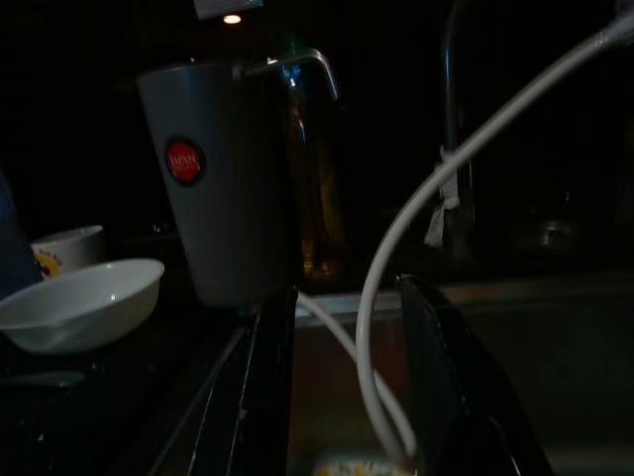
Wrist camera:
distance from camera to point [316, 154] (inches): 17.3
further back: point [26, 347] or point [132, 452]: point [26, 347]
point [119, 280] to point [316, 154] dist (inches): 10.8
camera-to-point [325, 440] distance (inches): 17.7
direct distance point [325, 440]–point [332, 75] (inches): 15.2
